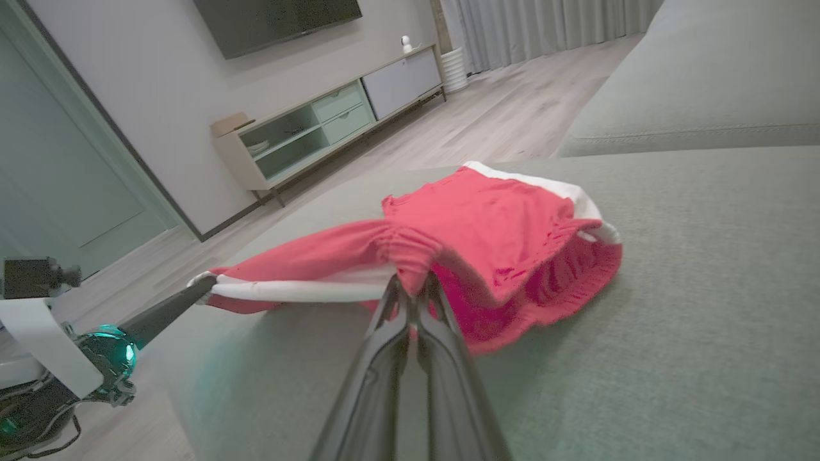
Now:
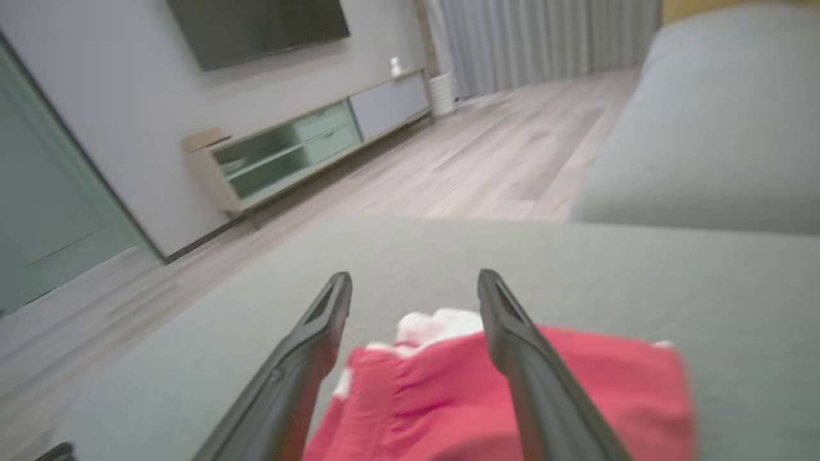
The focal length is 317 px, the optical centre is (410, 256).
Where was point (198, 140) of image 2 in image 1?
[225, 125]
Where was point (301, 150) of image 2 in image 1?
[319, 130]
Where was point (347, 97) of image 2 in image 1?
[361, 77]
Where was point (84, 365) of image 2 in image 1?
hidden
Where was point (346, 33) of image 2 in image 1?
[357, 14]
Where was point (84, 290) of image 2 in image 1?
[129, 268]
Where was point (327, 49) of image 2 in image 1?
[339, 31]
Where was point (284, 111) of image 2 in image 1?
[302, 93]
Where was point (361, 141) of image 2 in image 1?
[376, 119]
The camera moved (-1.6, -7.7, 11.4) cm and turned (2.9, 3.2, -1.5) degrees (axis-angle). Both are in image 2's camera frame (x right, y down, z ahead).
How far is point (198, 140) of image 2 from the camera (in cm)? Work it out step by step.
In image 1: (225, 125)
Lens distortion: small
With the camera's turn undone = (225, 125) rotated by (-2.9, -3.2, 1.5) degrees = (208, 134)
Shift in x = 208 - 198 = 10 px
Pixels from centre = 208 - 410 = -202 px
Depth = (focal length * move right - pixels from centre * move ahead) / shift = (317 * (-1.6) - (-202) * 11.4) / 10 = (-507.2 - (-2302.8)) / 10 = 1795.6 / 10 = 179.6 cm
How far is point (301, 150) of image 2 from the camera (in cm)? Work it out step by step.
In image 1: (319, 130)
Lens distortion: small
With the camera's turn undone = (319, 130) rotated by (-2.9, -3.2, 1.5) degrees = (305, 144)
Shift in y = 144 - 150 = -6 px, too small to triangulate
Depth by eye ≈ 204.4 cm
